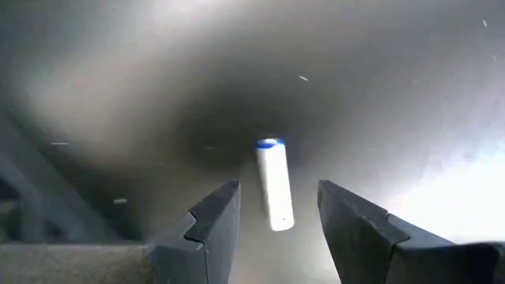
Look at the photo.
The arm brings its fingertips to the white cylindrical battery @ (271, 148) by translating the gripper 0.003 m left, 0.013 m up and 0.015 m forward.
